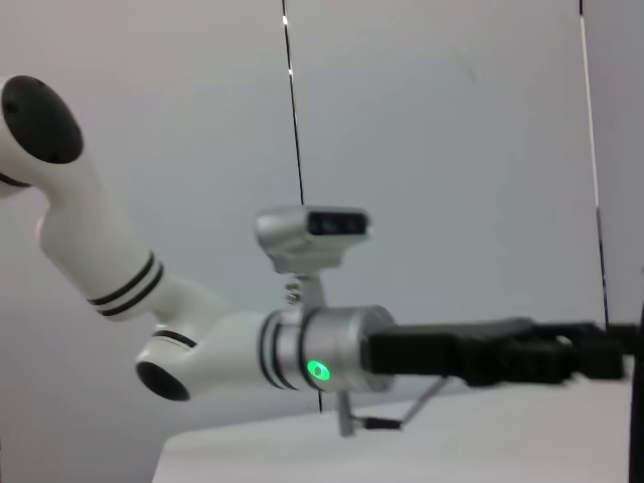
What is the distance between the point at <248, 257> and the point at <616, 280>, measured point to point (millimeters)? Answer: 511 mm
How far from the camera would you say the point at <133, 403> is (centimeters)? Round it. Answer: 79 cm
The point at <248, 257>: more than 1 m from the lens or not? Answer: no
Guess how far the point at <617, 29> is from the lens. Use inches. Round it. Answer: 31 in
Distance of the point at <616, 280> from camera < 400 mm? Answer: no
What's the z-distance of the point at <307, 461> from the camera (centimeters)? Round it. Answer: 67 cm
